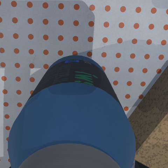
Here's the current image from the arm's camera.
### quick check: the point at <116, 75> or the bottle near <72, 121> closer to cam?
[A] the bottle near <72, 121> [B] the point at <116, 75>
A

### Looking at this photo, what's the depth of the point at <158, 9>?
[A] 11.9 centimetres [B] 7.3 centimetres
A

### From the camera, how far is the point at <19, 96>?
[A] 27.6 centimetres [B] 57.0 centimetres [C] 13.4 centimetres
C

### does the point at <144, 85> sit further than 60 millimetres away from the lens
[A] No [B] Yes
B

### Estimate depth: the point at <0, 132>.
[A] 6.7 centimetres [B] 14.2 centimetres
B

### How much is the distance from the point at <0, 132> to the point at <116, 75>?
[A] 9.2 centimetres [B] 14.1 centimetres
A

